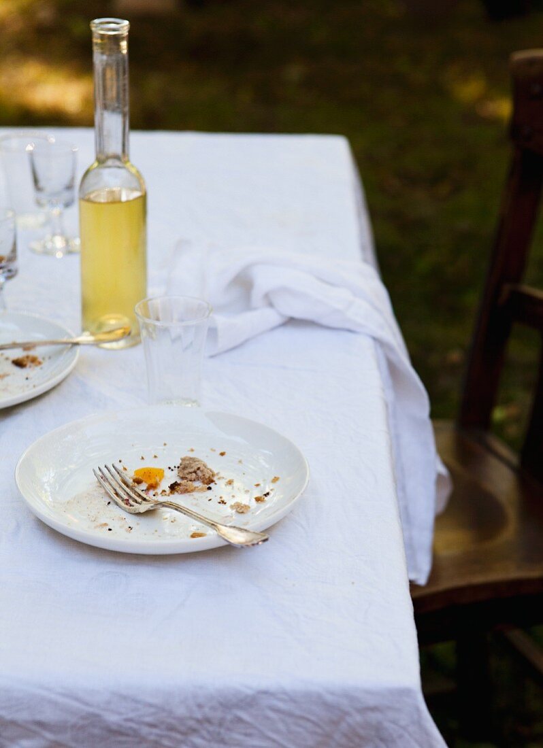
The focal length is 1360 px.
How long does the glass bottle located at (111, 197) measure from end to end?
Roughly 0.32 meters
What's the actual width across the glass bottle located at (111, 197)?
Roughly 0.06 meters
farther from camera: the white dinner plate located at (161, 448) or the small wine glass located at (54, 192)?
The small wine glass
